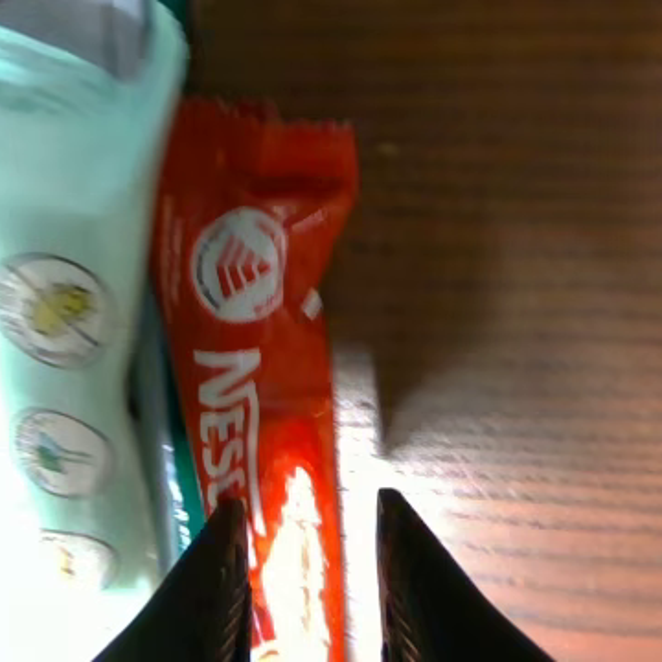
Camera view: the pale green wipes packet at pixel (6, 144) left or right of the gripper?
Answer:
Left, as far as I can tell.
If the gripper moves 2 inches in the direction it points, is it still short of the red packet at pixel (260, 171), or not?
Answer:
No
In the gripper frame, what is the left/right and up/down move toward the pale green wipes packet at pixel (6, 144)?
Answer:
Go 3.7 centimetres to the left and 6.1 centimetres up.
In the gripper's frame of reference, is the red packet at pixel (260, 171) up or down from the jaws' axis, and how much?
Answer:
For the arm to point straight at the red packet at pixel (260, 171), its up/down shift in the gripper's own frame is 5.5 centimetres up.
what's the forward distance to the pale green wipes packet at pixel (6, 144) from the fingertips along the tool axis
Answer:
0.7 centimetres.
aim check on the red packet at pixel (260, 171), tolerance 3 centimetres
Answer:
No
